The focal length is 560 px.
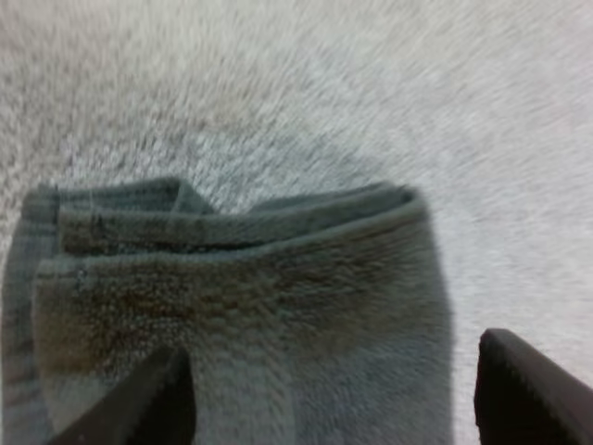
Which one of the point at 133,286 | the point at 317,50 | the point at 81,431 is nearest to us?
the point at 81,431

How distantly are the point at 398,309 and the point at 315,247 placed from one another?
0.037m

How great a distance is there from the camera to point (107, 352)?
13.8 centimetres

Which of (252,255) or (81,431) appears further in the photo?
(252,255)

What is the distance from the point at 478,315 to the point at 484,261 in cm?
1.9

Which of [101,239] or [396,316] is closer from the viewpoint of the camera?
[101,239]

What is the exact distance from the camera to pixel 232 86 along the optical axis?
18.2cm

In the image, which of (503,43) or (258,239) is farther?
(503,43)

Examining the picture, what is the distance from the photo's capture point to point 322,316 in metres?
0.167

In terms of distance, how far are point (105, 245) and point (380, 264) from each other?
80 mm

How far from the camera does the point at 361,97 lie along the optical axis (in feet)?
0.618

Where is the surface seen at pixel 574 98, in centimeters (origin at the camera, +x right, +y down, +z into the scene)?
(9.3, -4.7, 19.9)

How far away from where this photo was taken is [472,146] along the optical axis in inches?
7.68

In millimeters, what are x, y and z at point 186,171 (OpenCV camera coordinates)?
(-39, -20, 182)

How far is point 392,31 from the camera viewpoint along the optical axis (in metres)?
0.188

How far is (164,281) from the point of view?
0.140m

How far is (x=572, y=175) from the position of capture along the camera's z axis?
7.92 inches

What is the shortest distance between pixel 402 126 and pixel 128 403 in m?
0.139

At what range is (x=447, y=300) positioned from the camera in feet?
0.643

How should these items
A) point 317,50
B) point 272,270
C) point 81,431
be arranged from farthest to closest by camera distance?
point 317,50 > point 272,270 > point 81,431

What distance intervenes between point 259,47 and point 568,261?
0.431ft

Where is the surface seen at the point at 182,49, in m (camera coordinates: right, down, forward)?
(-0.039, -0.058, 0.179)

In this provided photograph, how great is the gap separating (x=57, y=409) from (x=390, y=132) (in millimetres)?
129
